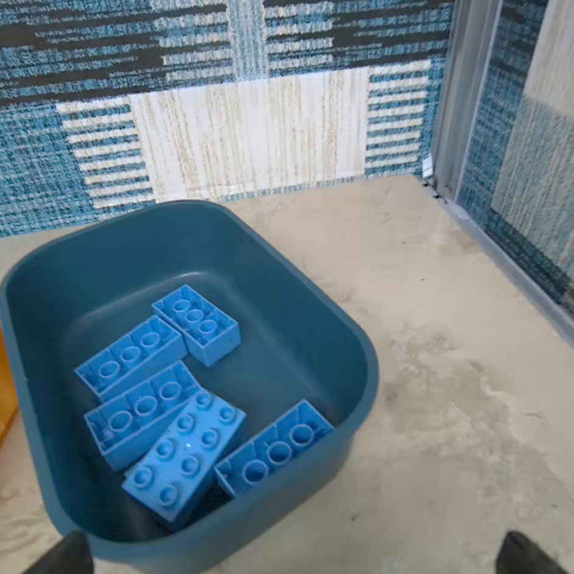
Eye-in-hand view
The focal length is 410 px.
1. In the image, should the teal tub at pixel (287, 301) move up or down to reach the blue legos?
down
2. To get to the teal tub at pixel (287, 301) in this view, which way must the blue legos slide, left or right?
right
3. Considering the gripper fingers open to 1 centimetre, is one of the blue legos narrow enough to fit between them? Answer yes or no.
no
